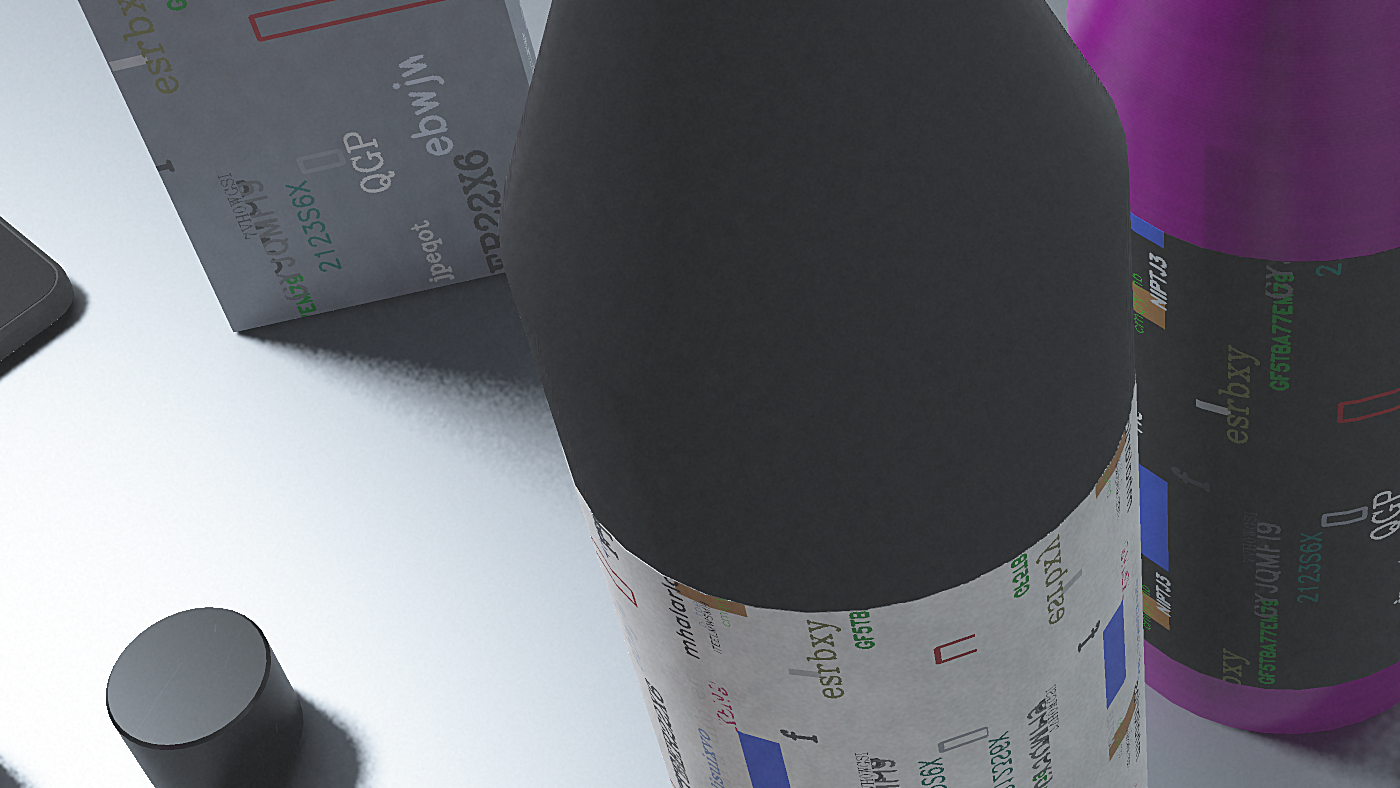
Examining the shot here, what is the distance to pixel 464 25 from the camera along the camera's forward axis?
482mm

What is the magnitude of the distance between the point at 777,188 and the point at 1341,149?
0.112 meters

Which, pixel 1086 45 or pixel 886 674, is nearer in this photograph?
pixel 886 674

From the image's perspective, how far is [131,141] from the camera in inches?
23.37

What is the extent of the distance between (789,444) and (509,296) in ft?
0.948

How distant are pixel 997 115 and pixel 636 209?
40mm

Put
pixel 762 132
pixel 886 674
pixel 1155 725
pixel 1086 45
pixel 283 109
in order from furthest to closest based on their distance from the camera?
pixel 283 109, pixel 1155 725, pixel 1086 45, pixel 886 674, pixel 762 132

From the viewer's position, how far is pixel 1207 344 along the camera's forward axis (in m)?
0.349

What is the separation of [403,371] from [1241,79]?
0.842 ft

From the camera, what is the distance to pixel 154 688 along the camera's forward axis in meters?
0.444

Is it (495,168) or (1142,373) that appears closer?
(1142,373)

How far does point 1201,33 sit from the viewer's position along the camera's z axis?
314 mm

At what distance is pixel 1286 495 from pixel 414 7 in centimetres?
21.3

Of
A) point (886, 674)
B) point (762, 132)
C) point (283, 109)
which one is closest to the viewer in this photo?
point (762, 132)

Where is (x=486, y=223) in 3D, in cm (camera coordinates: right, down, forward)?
(-4.9, -4.0, 52.5)

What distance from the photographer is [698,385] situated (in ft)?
0.815

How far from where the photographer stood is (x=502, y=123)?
1.653 ft

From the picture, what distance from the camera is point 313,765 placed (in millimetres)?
454

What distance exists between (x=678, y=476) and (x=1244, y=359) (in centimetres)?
12.3

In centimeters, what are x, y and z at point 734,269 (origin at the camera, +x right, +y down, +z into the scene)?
(0.4, -1.3, 24.1)

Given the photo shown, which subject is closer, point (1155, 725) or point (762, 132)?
point (762, 132)

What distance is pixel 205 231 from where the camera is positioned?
0.514m

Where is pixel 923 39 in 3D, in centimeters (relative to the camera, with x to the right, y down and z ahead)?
(2.3, -3.7, 23.4)
